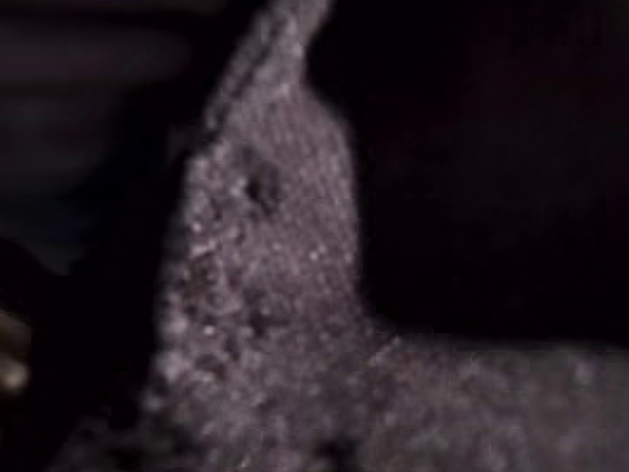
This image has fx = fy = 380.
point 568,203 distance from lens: 9.0 centimeters
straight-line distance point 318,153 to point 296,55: 1.9 centimeters
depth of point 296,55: 7.6 centimeters
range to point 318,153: 8.3 centimeters
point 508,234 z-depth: 8.8 centimeters
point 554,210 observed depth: 8.9 centimeters
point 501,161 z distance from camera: 9.0 centimeters
